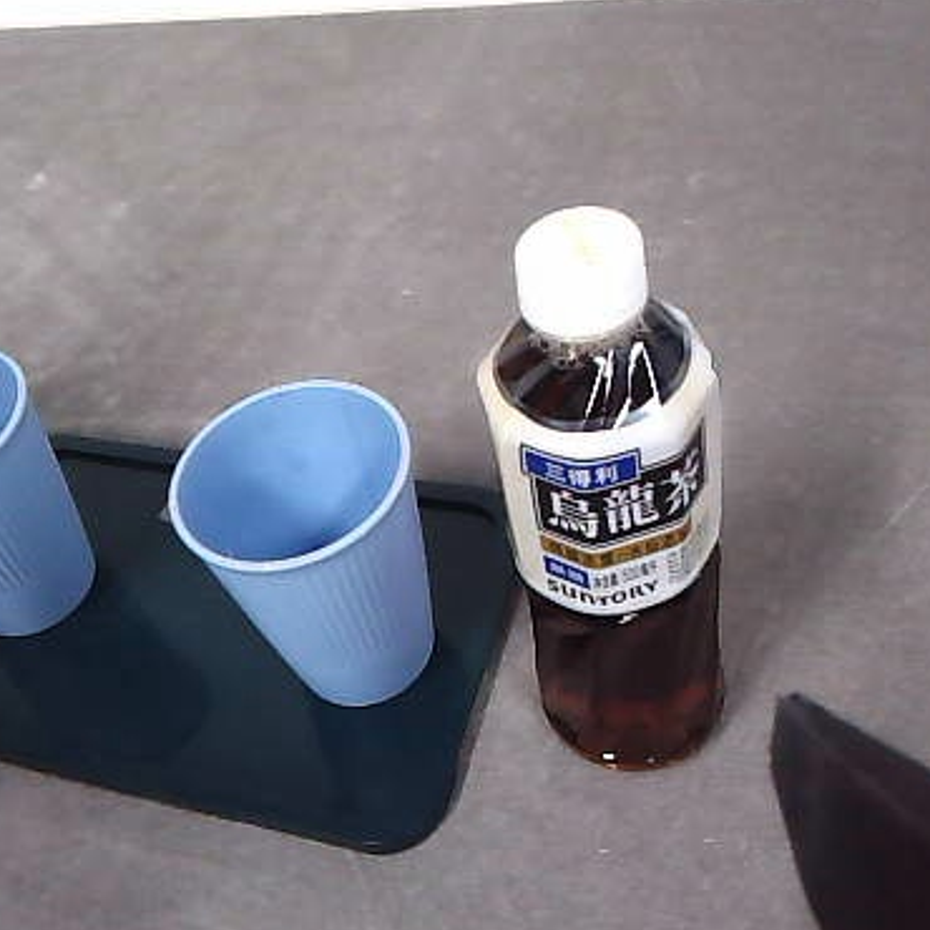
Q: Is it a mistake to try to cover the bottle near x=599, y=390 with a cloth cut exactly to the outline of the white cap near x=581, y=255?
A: yes
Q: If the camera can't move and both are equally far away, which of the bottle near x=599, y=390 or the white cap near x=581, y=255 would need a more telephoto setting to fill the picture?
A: the white cap
